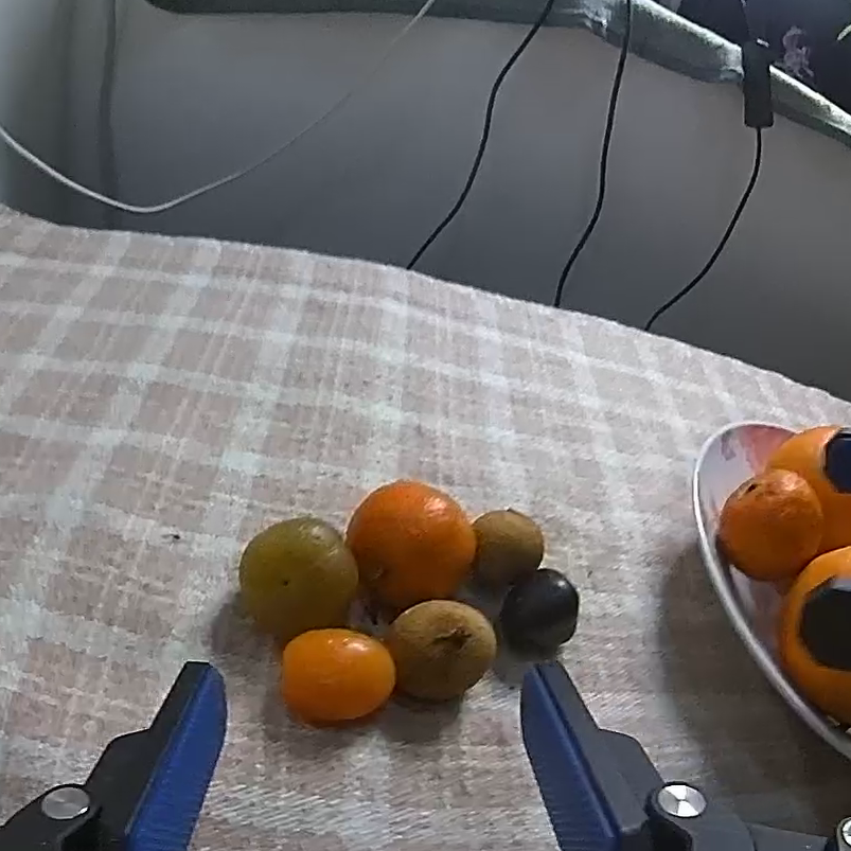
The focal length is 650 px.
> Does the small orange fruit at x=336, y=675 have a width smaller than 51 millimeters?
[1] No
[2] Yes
[2]
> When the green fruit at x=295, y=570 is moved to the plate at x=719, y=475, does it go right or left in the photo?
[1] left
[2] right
[2]
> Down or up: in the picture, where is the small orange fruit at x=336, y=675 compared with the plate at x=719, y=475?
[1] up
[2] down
[2]
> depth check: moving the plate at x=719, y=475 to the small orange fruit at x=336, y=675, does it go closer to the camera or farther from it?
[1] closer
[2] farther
[1]
